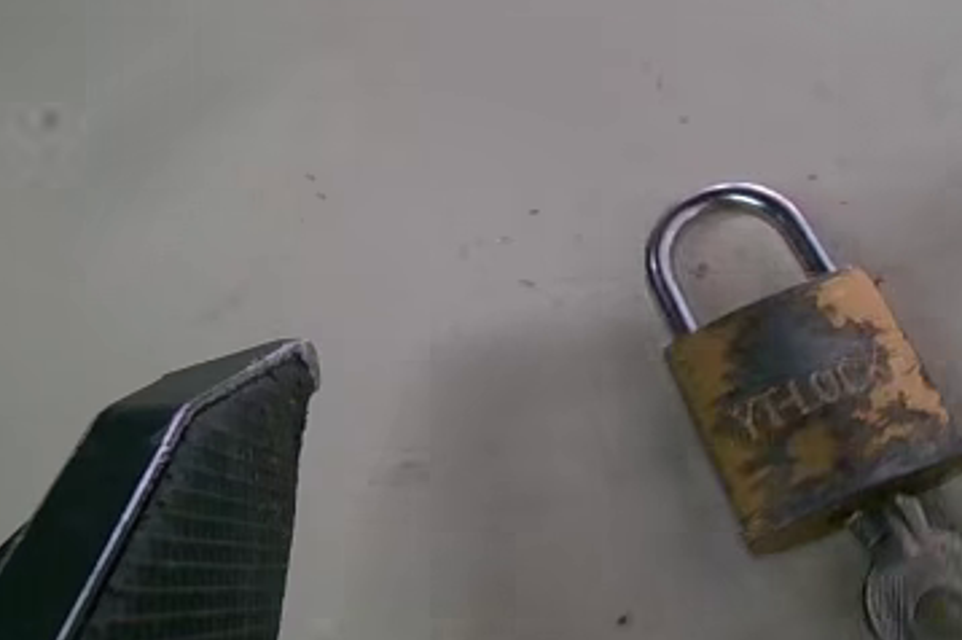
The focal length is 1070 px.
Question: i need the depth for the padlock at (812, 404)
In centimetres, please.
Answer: 10.2 cm

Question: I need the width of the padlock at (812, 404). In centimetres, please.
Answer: 2.2 cm

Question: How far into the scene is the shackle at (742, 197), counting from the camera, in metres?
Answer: 0.124 m

